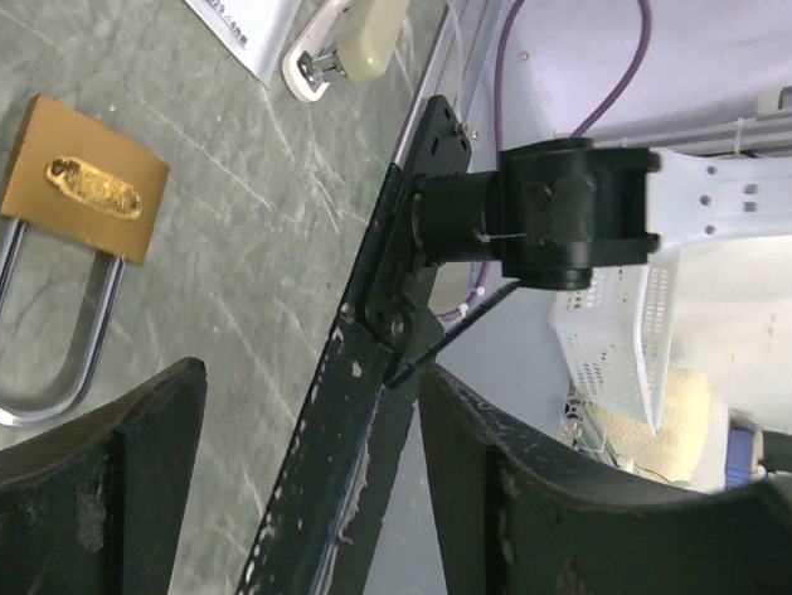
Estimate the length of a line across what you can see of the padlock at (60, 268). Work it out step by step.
Real size ≈ 11.6 cm
Edges: (16, 425), (101, 124)
Size in pixels = √((101 - 16)² + (425 - 124)²) = 313 px
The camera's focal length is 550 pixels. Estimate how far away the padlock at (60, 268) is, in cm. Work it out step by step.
Depth = focal length · real size / size in pixels = 550 · 11.6 / 313 = 20.4 cm
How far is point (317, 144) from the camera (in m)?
0.325
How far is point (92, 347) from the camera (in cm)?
21.9
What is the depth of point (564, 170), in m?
0.301
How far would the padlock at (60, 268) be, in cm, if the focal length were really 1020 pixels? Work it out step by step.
Depth = focal length · real size / size in pixels = 1020 · 11.6 / 313 = 37.8 cm
